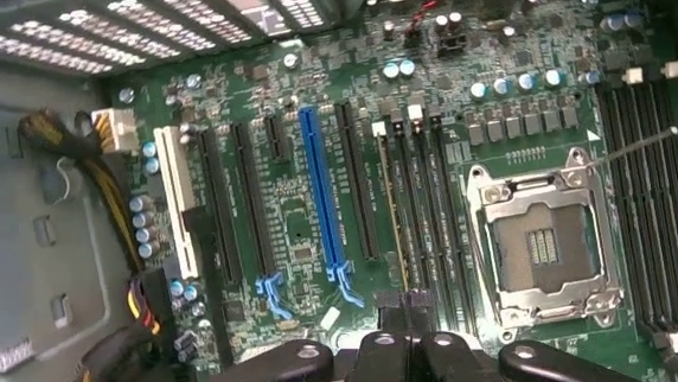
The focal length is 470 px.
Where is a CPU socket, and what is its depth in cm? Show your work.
Pixel: (543, 244)
Edge pixels: (530, 174), (556, 321)
Size in pixels = sqrt((556 - 530)**2 + (321 - 174)**2) = 149 px
True size ~ 8.4 cm
Distance from the camera = focal length * true size / size in pixels = 470 * 8.4 / 149 = 26.5 cm
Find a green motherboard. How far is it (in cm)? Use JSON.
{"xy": [353, 132], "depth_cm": 26.0}
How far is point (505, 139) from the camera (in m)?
0.263
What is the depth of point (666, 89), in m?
0.253
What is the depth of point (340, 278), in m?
0.257
